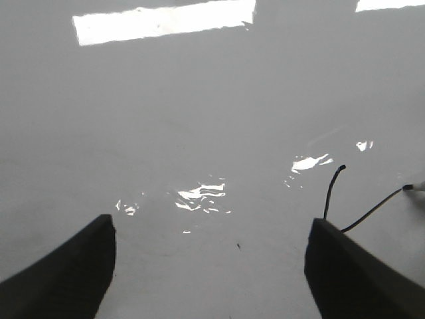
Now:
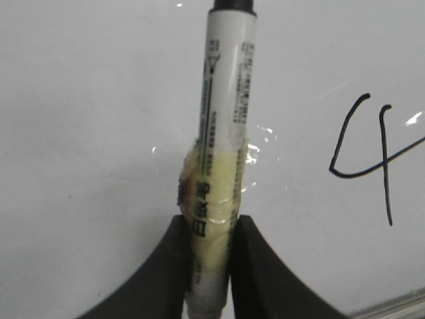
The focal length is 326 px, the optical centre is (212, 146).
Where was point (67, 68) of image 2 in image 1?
[107, 169]
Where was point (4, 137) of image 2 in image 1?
[55, 234]
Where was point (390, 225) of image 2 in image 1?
hidden
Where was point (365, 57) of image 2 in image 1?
[337, 141]
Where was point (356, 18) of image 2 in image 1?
[328, 112]
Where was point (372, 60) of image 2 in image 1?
[342, 143]
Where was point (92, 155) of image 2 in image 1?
[130, 242]
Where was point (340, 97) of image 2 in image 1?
[321, 174]
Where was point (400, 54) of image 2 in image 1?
[362, 137]
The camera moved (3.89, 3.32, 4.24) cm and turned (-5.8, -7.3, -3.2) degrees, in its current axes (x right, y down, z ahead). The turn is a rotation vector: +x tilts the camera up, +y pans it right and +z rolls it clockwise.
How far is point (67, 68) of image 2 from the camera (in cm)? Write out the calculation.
Same point in image 1: (107, 169)
Lens distortion: small
Corrected for the turn = (107, 169) rotated by (5.8, 7.3, 3.2) degrees = (151, 131)
Parallax in x = 151 − 67 = 84 px
Pixels from centre = 151 − 212 = -61 px
Depth = (focal length × move right − pixels from centre × move ahead) / parallax = (326 × 3.89 − (-61) × 4.24) / 84 = (1268.14 − (-258.64)) / 84 = 1526.78 / 84 = 18.2 cm
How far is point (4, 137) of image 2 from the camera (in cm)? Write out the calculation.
Same point in image 1: (55, 234)
Lens distortion: small
Corrected for the turn = (55, 234) rotated by (5.8, 7.3, 3.2) degrees = (103, 189)
Parallax in x = 103 − 4 = 99 px
Pixels from centre = 103 − 212 = -109 px
Depth = (focal length × move right − pixels from centre × move ahead) / parallax = (326 × 3.89 − (-109) × 4.24) / 99 = (1268.14 − (-462.16)) / 99 = 1730.3 / 99 = 17.5 cm
